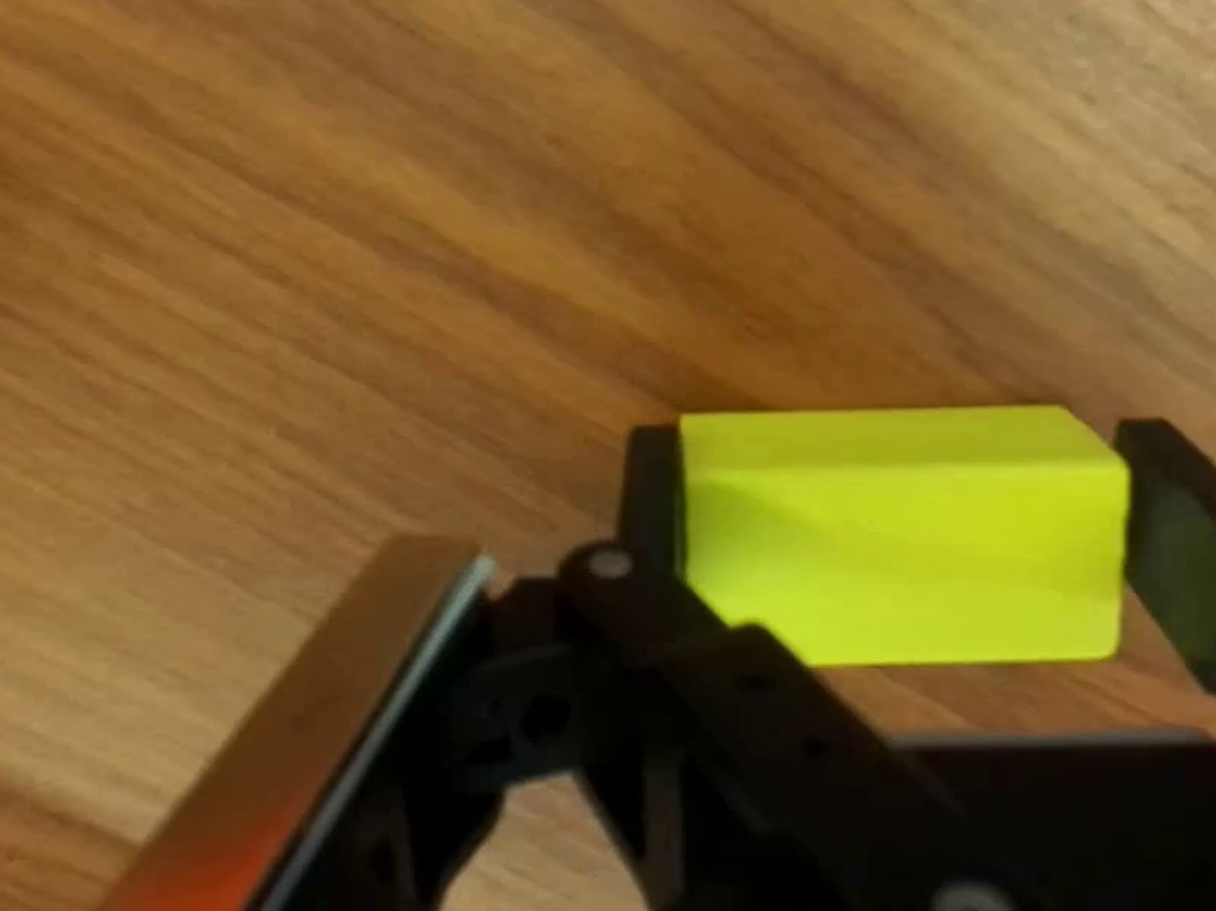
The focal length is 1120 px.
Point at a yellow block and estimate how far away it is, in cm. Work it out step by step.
Location: (904, 561)
Endpoints: (902, 410), (907, 663)
Span in pixels = √((907 − 902)² + (663 − 410)²) = 253 px
True span ≈ 3.7 cm
Distance from the camera = focal length × true span ÷ span in pixels = 1120 × 3.7 ÷ 253 = 16.4 cm
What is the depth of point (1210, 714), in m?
0.192
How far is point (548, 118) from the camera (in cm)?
16.4
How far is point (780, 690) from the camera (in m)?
0.092
